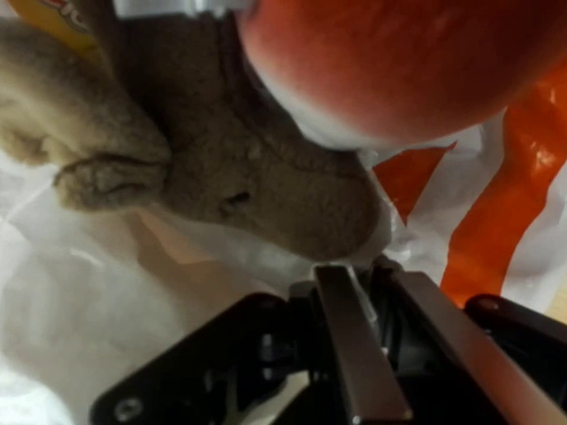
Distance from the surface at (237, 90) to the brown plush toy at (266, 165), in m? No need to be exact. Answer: 0.02
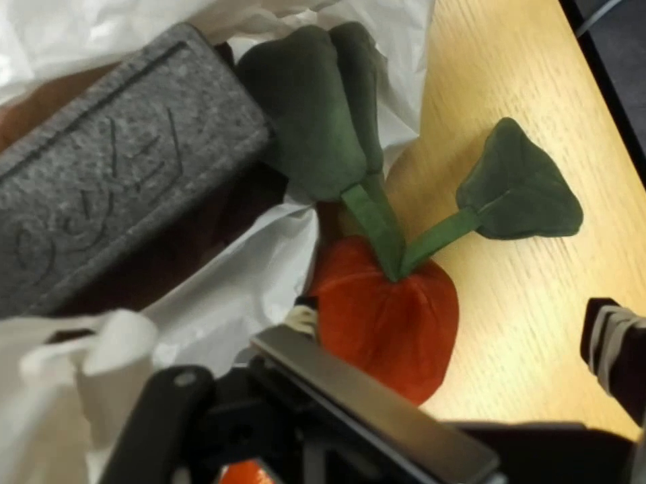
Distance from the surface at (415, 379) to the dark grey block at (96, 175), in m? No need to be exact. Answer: 0.14
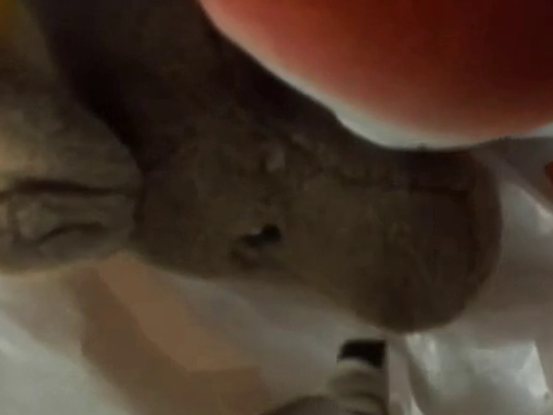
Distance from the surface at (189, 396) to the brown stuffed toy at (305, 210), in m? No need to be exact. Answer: 0.04
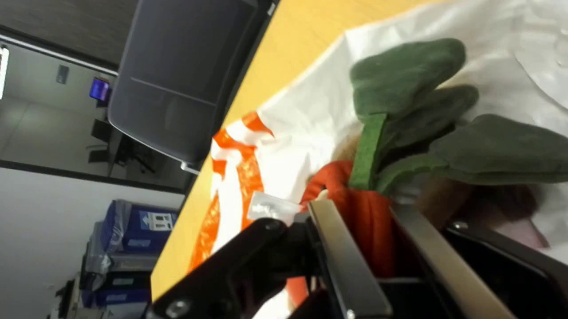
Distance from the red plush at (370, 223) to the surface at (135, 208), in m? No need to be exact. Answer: 4.27
